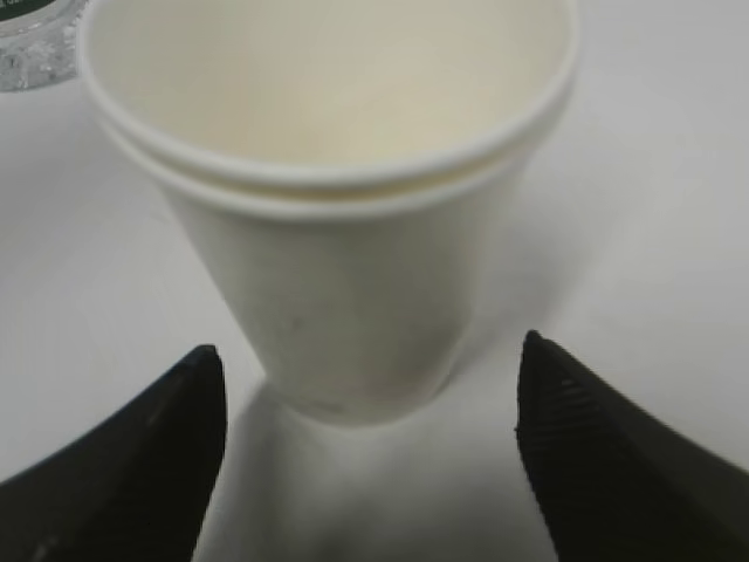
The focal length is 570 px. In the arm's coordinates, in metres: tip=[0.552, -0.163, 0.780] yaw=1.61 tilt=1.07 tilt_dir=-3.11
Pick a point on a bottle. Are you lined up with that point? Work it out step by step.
Bottle: pixel (38, 28)
Where the gripper would land if lowered vertically: (367, 433)
Offset right in the picture ~ -0.146 m
Offset up in the picture ~ 0.189 m
Picture right, in the arm's axes = (cos(yaw), sin(yaw)) = (cos(1.61), sin(1.61)) = (-0.039, 0.999)
Picture up, in the arm's axes = (-sin(yaw), cos(yaw)) = (-0.999, -0.039)
Move = offset right * picture right + offset up * picture up = -0.146 * (-0.039, 0.999) + 0.189 * (-0.999, -0.039) = (-0.183, -0.153) m
New position = tip + move = (0.552, -0.163) + (-0.183, -0.153) = (0.369, -0.316) m
Distance to move = sqrt((-0.183)**2 + (-0.153)**2) = 0.239 m
Lined up (within 0.02 m)? 0.239 >= 0.02, so no
